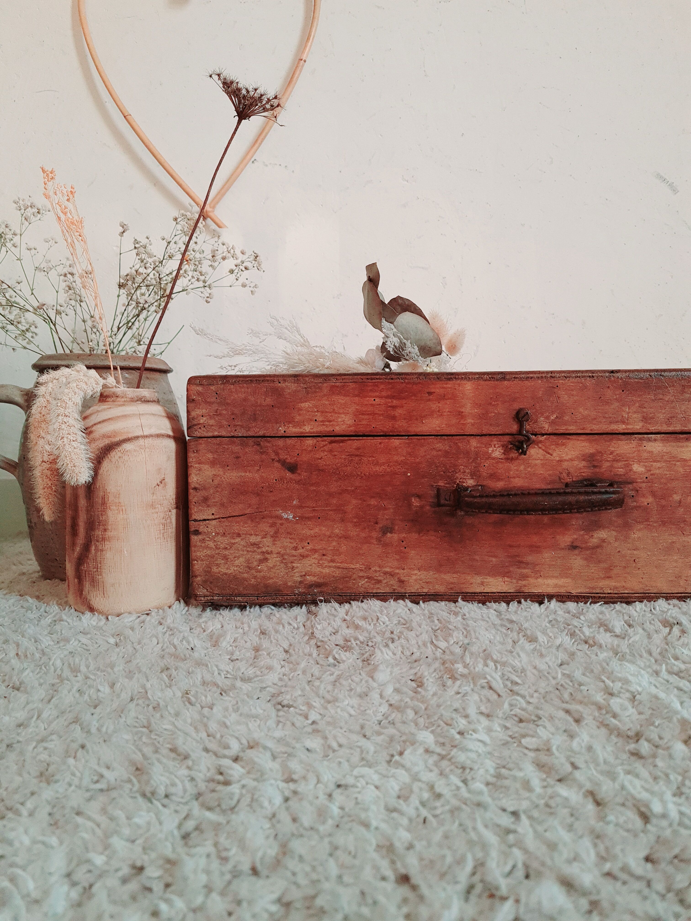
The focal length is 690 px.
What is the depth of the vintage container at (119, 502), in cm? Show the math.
Edges: (117, 387), (117, 615)
Physical size ≈ 20.5 cm
Size in pixels = 615 - 387 = 228 px
Distance from the camera = focal length * physical size / size in pixels = 690 * 20.5 / 228 = 62.0 cm
